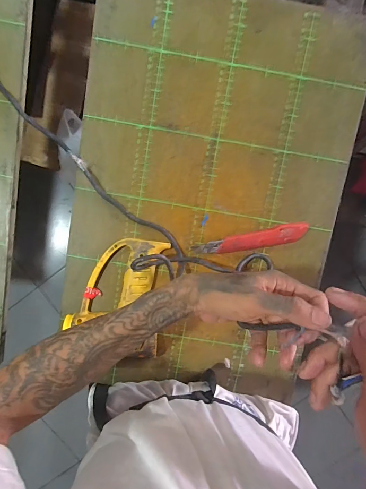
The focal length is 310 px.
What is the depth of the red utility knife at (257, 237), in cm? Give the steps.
Opposite edges: (193, 251), (308, 229)
Actual size across the view: about 17.8 cm
Size in pixels = sqrt((308 - 193)^2 + (251 - 229)^2) = 117 px
Depth = focal length * actual size / size in pixels = 310 * 17.8 / 117 = 47.2 cm
